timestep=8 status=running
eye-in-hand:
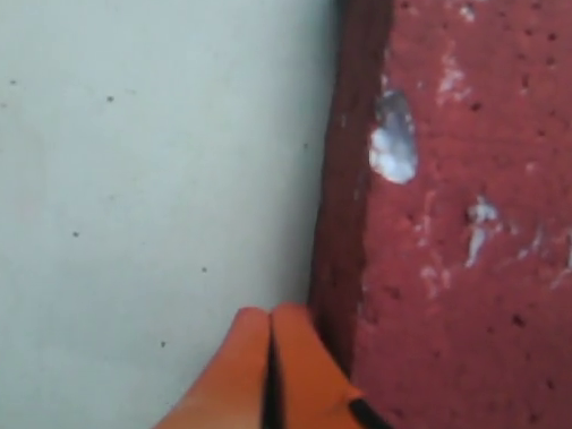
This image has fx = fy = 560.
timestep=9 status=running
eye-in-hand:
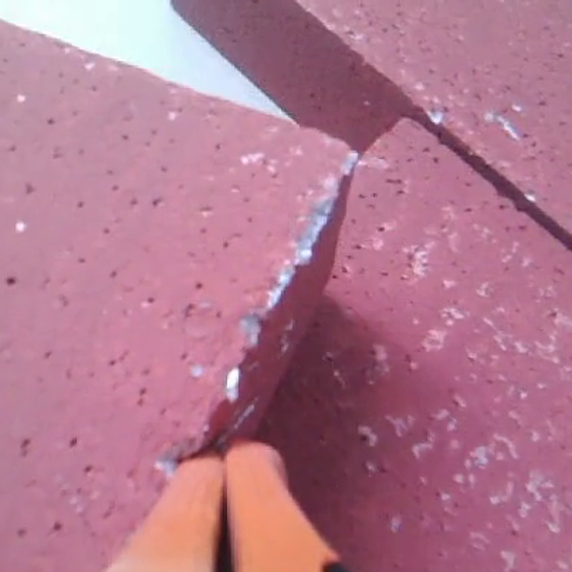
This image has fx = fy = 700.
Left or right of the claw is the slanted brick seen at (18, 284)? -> Pretty sure it's left.
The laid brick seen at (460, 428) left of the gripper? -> No.
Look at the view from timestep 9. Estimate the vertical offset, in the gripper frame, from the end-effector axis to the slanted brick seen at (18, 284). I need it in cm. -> 3.1 cm up in the tool frame.
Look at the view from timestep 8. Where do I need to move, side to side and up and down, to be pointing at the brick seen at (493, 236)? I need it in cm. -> Shift it 4.0 cm to the right and 3.0 cm up.
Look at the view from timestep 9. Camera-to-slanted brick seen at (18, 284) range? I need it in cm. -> It's about 13.1 cm away.
